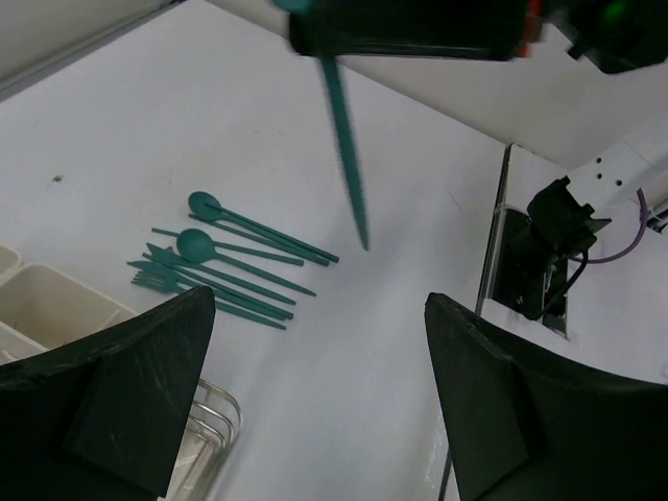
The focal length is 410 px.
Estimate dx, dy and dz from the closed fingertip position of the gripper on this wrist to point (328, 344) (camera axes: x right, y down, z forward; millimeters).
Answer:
(0, 87, 320)

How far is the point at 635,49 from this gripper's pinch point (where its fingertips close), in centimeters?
24.4

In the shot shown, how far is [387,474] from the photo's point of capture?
1.334 ft

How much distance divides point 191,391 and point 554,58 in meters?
0.786

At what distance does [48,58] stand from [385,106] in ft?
1.839

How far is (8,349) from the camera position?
0.250m

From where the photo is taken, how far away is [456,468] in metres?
0.111

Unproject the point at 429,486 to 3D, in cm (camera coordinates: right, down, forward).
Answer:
(9.6, 23.5, 41.0)

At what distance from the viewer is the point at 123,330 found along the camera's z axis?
3.98 inches

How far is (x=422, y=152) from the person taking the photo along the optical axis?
72.2 centimetres

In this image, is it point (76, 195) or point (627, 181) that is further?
point (76, 195)

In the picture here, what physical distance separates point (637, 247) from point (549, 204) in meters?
0.335

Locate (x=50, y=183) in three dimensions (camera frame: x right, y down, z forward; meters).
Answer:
(-0.345, -0.087, 0.494)

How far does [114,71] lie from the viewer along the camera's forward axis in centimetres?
63.6

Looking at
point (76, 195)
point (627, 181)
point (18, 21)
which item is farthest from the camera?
point (18, 21)

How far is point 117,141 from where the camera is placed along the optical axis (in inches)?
21.95

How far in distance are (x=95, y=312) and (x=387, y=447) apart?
1.011 feet

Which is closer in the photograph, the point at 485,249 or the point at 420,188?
the point at 485,249

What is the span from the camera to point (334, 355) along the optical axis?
46.5 centimetres

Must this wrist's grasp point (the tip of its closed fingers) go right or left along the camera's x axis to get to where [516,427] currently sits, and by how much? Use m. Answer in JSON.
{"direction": "right", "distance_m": 0.039}

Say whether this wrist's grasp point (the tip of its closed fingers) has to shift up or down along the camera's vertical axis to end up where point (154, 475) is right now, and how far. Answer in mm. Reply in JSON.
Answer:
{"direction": "down", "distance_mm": 40}

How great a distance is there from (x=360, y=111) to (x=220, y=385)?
53.8cm

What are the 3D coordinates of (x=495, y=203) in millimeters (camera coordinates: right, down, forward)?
(275, -87, 697)

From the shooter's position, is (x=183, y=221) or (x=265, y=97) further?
(x=265, y=97)

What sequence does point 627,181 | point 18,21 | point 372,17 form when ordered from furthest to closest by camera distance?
point 18,21
point 627,181
point 372,17

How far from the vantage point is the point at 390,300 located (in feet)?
1.732

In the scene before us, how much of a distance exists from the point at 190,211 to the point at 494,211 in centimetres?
47.9
